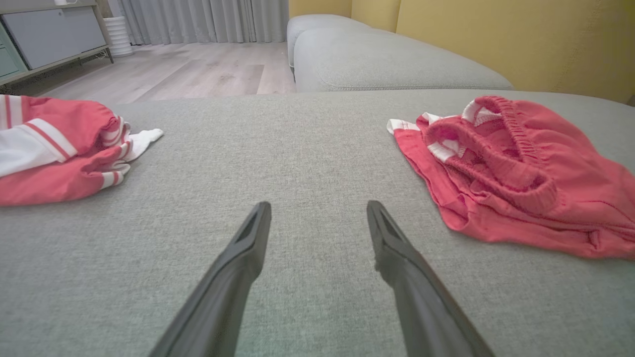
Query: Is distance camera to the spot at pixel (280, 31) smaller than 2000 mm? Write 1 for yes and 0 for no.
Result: 0
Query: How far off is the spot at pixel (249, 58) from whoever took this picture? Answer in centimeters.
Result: 237.1 cm
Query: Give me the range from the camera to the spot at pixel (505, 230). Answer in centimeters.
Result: 15.8 cm
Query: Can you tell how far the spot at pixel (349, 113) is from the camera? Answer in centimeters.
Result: 30.5 cm
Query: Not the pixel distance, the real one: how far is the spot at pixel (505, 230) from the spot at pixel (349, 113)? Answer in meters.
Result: 0.209 m
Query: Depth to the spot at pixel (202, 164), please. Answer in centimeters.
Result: 22.0 cm
